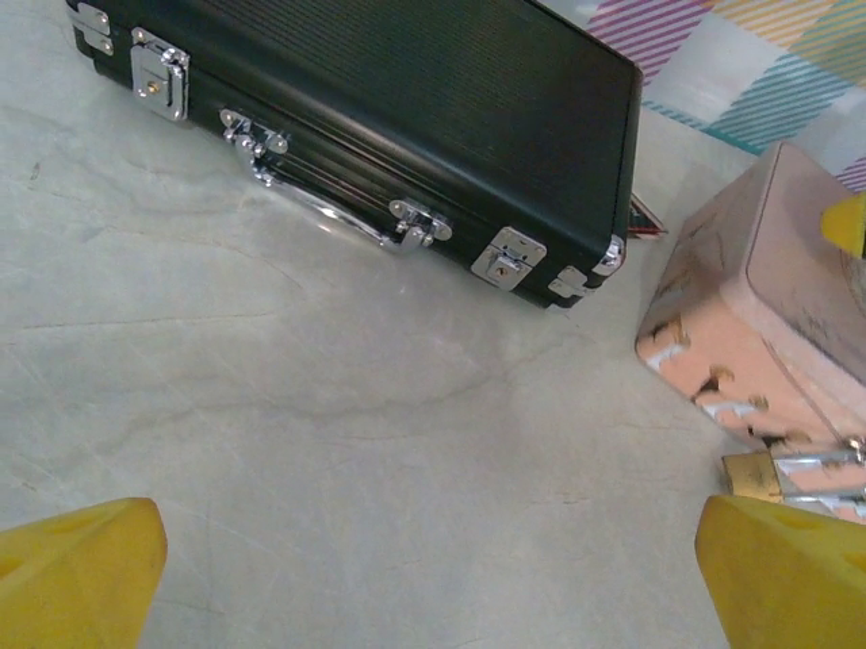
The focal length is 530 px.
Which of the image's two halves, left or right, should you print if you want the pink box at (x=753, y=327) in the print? right
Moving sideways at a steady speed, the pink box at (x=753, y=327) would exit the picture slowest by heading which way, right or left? left
